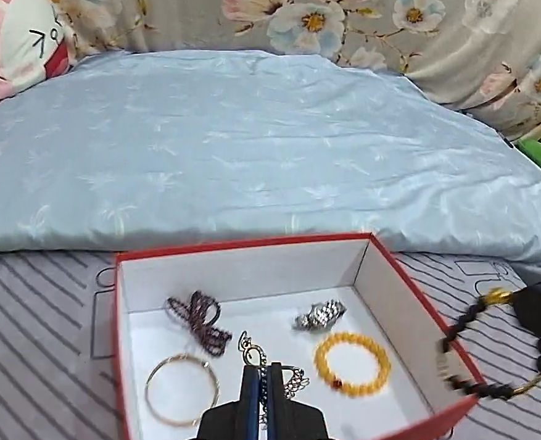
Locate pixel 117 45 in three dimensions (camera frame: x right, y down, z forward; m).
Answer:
(-0.422, -0.510, 0.936)

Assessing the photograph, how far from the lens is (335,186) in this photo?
0.469 m

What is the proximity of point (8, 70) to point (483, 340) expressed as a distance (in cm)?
94.1

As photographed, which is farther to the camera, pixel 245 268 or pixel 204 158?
pixel 204 158

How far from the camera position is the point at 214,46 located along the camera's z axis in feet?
3.311

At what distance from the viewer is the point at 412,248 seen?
0.425m

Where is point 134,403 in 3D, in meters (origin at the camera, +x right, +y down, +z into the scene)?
(-0.089, 0.117, 0.213)

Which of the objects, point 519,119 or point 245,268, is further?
point 519,119

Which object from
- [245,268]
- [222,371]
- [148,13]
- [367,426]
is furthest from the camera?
[148,13]

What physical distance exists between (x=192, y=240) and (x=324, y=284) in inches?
5.26

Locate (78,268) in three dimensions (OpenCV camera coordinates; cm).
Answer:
(-18.6, 4.2, 33.3)

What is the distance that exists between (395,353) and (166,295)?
0.204 meters

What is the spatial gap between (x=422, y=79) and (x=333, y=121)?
1.945 feet

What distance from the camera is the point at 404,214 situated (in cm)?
44.5

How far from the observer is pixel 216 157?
0.491 meters

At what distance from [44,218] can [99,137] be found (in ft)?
0.661

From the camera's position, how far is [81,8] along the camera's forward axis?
83.1 centimetres

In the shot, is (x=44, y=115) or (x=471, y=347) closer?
(x=471, y=347)

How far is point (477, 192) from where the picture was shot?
1.868 feet

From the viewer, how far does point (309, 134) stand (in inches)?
24.33

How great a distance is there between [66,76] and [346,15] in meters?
0.772

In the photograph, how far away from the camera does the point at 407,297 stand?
0.976 feet

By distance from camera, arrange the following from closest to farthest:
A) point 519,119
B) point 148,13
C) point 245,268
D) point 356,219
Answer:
point 245,268
point 356,219
point 148,13
point 519,119
